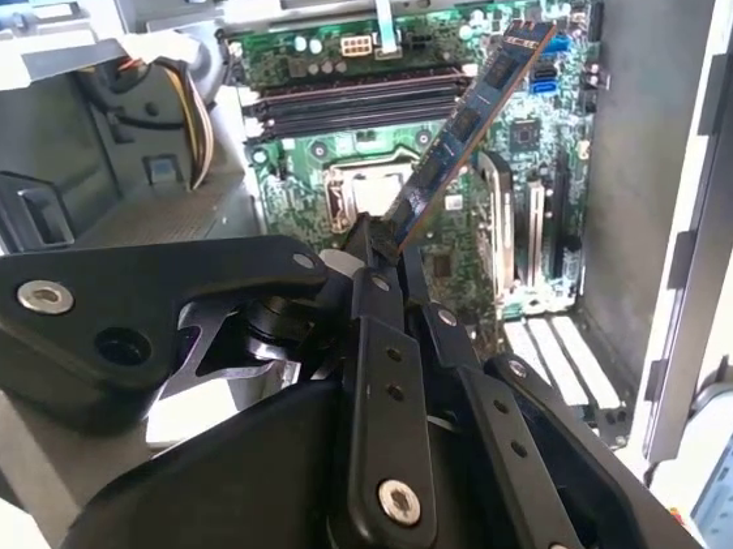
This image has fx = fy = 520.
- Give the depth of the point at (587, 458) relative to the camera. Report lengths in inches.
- 3.7 in.
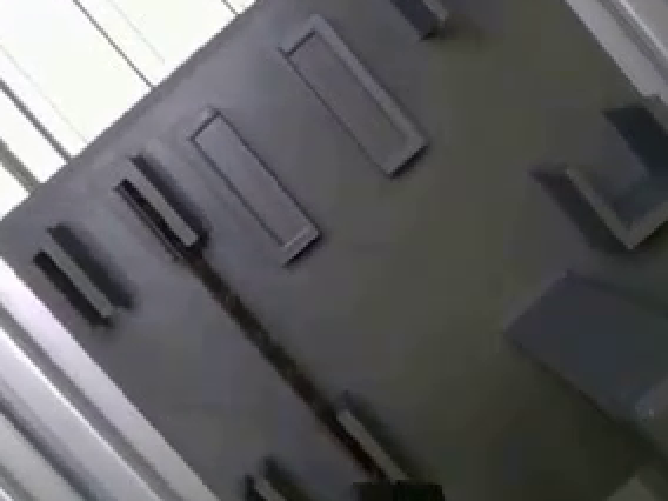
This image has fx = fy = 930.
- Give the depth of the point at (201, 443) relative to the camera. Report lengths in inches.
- 12.9 in.
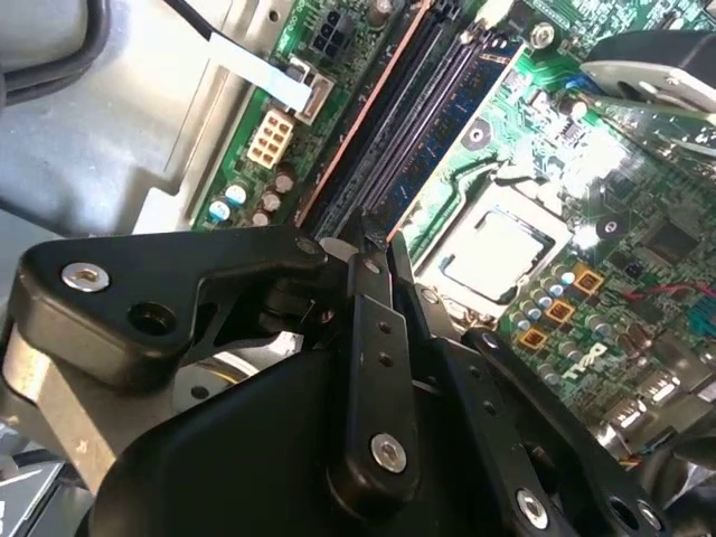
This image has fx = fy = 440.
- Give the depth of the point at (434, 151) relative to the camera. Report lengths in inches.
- 6.2 in.
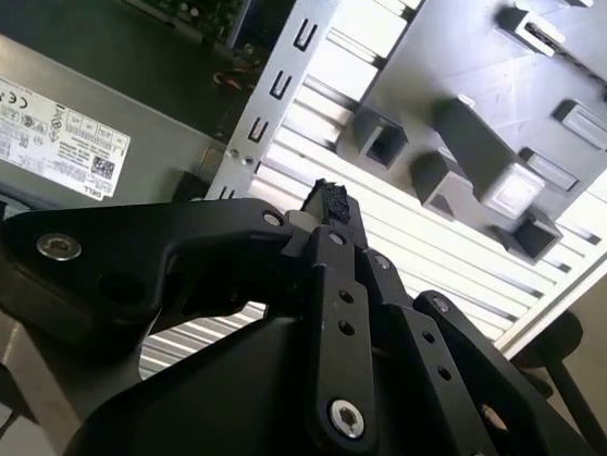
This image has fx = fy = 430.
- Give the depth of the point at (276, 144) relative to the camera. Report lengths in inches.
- 14.6 in.
